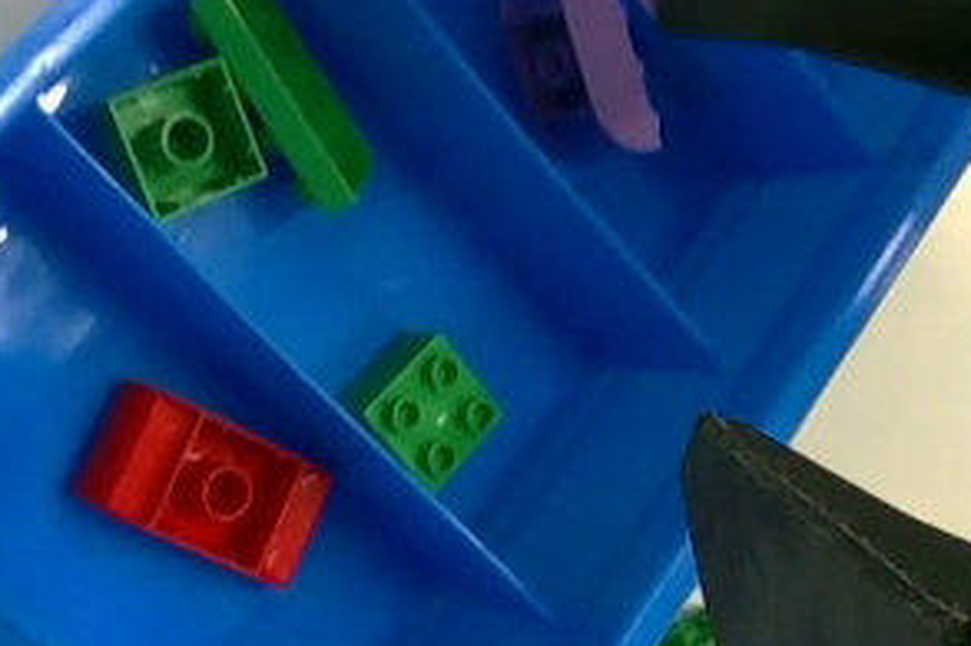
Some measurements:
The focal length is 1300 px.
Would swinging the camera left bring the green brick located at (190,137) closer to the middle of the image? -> yes
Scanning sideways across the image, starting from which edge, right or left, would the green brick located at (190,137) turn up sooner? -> left
